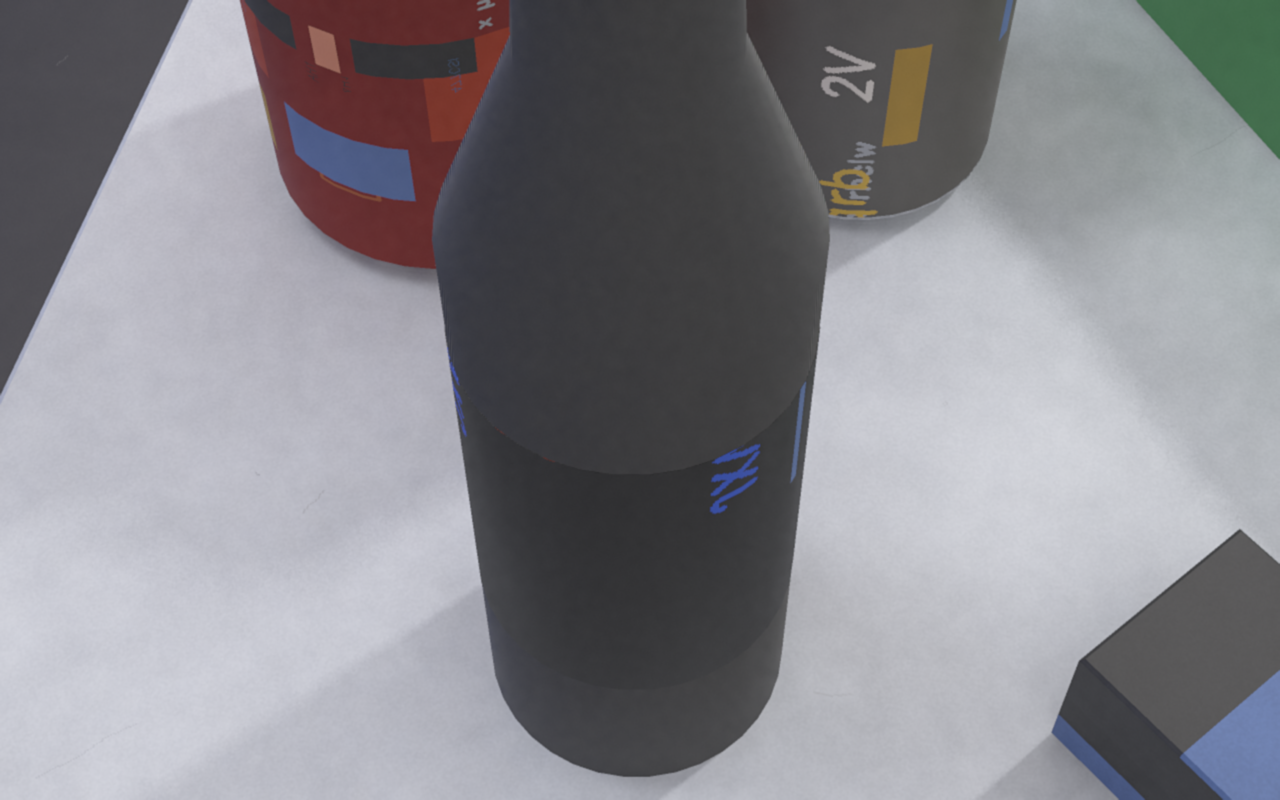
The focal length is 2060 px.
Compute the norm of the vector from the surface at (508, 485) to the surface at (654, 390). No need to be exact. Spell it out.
Five centimetres
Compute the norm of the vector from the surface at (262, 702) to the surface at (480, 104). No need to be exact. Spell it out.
Seventeen centimetres
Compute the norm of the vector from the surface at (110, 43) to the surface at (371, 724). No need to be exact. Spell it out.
One hundred two centimetres
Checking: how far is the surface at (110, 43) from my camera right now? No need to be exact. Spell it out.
One hundred thirty-five centimetres
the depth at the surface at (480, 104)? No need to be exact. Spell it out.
Twenty-nine centimetres
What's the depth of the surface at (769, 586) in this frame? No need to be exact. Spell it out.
Thirty-seven centimetres
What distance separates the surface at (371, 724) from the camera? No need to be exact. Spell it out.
Forty-two centimetres
